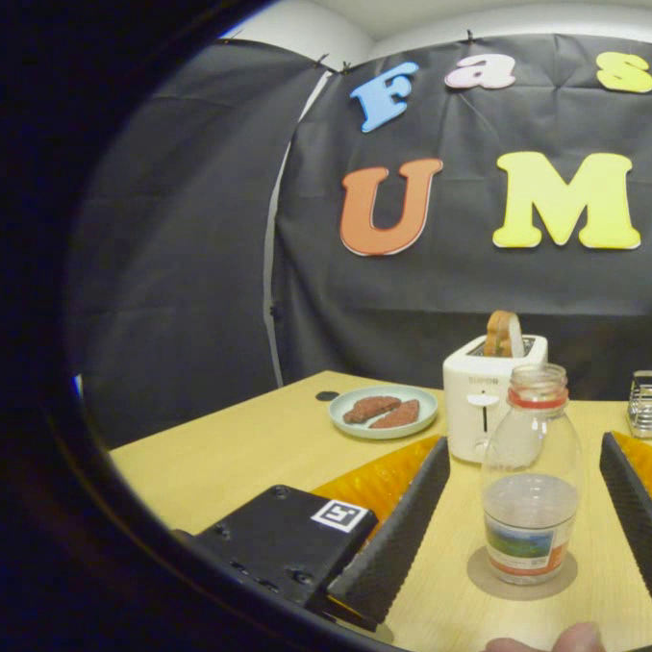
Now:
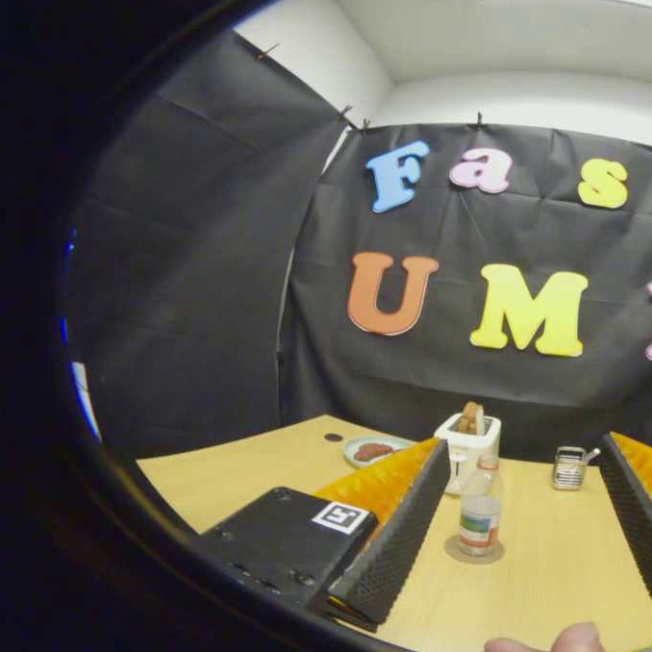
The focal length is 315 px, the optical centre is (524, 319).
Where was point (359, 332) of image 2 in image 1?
[355, 258]
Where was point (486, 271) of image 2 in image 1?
[502, 161]
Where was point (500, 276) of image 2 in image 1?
[521, 164]
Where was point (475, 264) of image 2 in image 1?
[488, 157]
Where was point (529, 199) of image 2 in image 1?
[542, 89]
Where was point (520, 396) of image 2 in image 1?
[568, 308]
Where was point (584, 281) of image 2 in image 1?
[626, 161]
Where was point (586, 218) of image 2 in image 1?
[613, 102]
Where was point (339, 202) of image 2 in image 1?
[324, 135]
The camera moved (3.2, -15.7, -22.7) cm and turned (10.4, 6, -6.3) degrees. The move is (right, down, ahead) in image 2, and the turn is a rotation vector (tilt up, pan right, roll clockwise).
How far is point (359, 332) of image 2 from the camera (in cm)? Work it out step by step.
In image 1: (355, 258)
Lens distortion: too large to triangulate
Depth by eye: about 97.1 cm
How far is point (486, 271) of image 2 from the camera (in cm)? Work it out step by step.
In image 1: (502, 161)
Lens distortion: too large to triangulate
Depth by eye: about 100.9 cm
